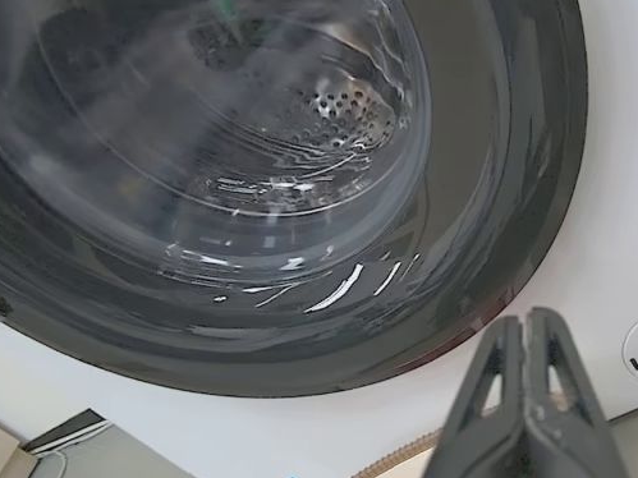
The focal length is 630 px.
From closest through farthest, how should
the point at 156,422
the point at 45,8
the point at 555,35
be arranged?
the point at 555,35 → the point at 45,8 → the point at 156,422

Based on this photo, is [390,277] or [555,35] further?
[390,277]

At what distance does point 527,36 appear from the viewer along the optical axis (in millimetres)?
331

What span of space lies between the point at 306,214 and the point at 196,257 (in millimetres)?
94

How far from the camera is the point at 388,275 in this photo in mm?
463

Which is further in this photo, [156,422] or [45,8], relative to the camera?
[156,422]

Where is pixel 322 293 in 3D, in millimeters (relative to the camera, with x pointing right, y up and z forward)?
(5, -41, 487)

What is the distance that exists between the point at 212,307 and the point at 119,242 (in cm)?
8.3

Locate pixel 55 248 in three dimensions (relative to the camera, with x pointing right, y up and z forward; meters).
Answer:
(-0.184, -0.007, 0.530)

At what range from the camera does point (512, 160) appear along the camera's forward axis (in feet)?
1.26

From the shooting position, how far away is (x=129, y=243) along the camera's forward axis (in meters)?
0.53

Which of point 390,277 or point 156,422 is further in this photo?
point 156,422

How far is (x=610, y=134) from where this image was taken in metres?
0.39

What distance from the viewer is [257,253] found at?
506 mm

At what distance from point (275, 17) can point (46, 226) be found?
23.1cm

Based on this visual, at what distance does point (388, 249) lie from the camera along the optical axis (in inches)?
17.81

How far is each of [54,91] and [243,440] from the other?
350 mm

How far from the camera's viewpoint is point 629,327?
1.630 ft

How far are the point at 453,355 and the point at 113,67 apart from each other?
0.34 metres

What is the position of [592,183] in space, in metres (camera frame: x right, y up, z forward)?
(0.191, 0.039, 0.416)

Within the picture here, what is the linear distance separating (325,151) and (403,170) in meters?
0.07

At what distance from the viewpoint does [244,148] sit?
1.613ft

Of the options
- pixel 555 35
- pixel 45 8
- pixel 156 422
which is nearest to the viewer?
pixel 555 35
